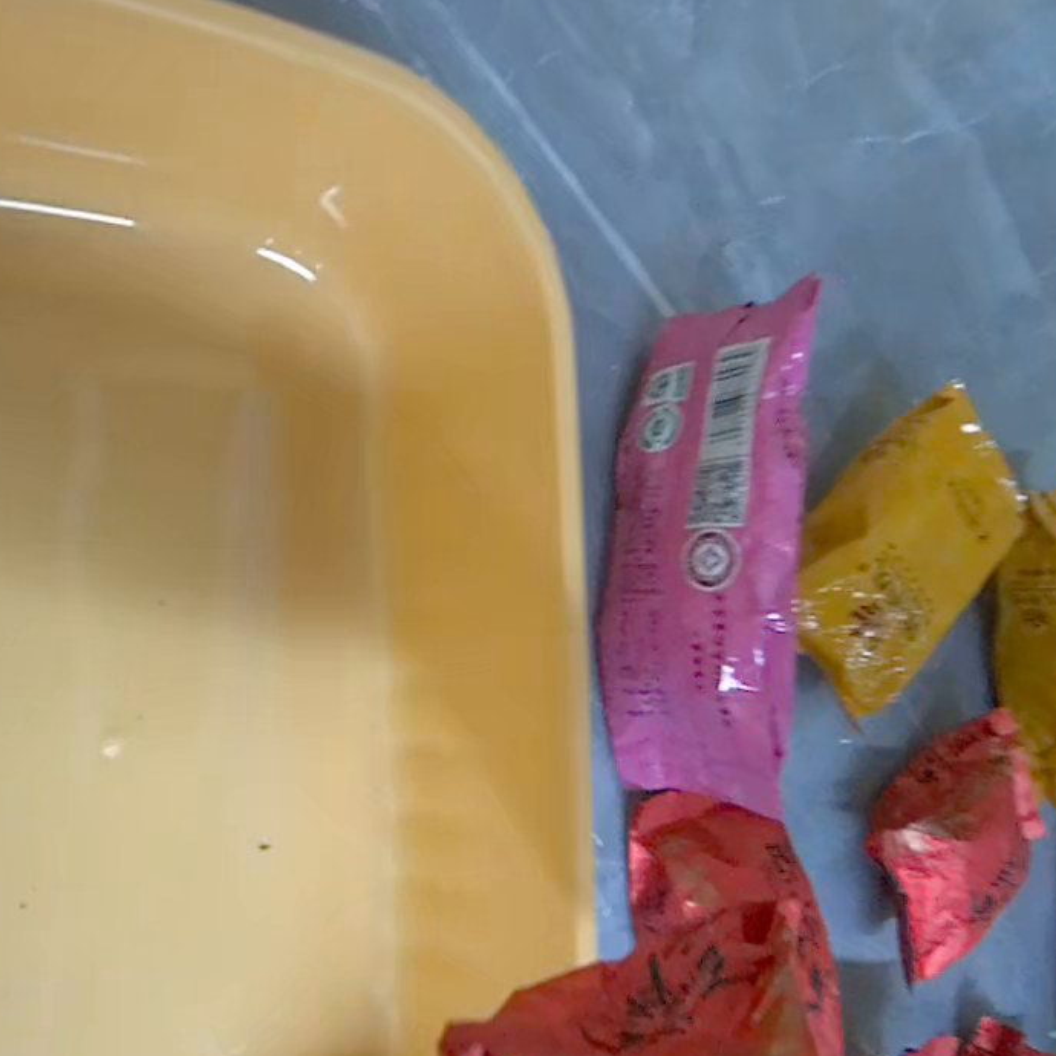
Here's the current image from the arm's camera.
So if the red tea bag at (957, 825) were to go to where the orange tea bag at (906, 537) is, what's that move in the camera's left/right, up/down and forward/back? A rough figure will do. left by 2cm; up by 9cm; back by 2cm
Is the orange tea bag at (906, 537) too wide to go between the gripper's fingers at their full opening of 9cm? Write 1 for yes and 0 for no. 0
